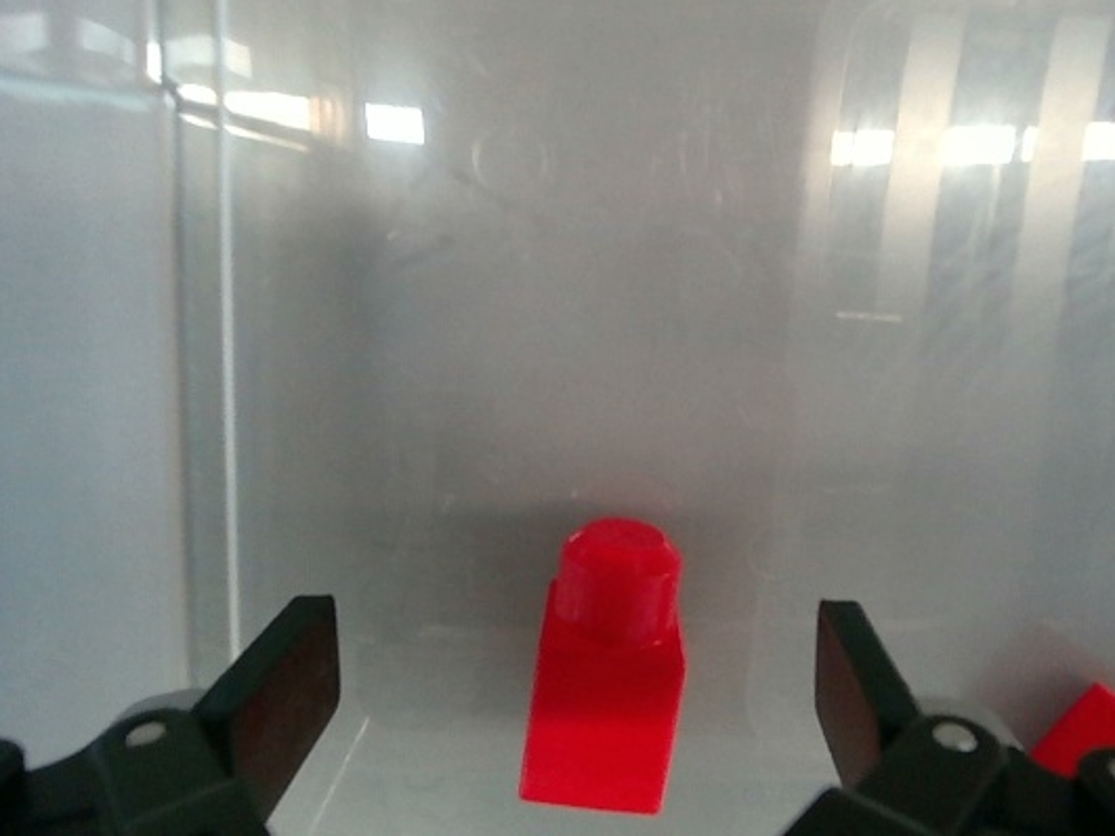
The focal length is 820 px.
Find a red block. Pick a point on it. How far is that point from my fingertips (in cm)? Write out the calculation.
Where the fingertips would meet: pixel (577, 648), depth ~ 16.4 cm
Red block: pixel (605, 681), depth ~ 16.6 cm
Forward = object depth - fingertip depth = 16.6 - 16.4 = 0.2 cm
Right of the fingertips ~ 0.6 cm
Down from the fingertips ~ 0.7 cm
Distance = sqrt(forward**2 + right**2 + down**2) = sqrt(0.2**2 + 0.6**2 + 0.7**2) = 0.9 cm
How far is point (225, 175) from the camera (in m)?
0.183
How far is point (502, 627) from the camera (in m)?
0.202
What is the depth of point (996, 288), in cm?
18.6
